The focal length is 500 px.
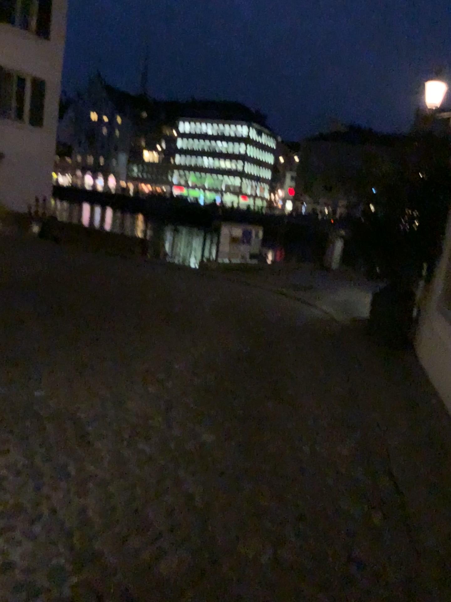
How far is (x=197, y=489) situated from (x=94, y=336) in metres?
2.82

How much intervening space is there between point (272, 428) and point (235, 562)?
146 cm

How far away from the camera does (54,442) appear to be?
2.73m

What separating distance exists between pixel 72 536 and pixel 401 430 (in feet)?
8.48

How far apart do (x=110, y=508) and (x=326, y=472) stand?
1.28 m

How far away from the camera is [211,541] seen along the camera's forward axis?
210 centimetres

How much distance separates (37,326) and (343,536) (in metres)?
3.68

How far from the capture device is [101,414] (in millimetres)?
3189

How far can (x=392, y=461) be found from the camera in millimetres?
3184

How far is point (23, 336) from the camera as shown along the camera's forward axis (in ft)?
15.0

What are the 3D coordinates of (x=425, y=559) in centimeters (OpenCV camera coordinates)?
(89, 117, 223)

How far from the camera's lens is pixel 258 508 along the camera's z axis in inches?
94.7

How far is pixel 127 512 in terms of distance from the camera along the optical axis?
7.21 feet

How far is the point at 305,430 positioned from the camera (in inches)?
136

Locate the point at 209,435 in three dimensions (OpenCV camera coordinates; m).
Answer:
(-0.10, 0.88, 3.13)

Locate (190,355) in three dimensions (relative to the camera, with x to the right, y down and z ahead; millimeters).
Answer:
(-335, 591, 4898)

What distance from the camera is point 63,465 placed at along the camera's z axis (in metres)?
2.51
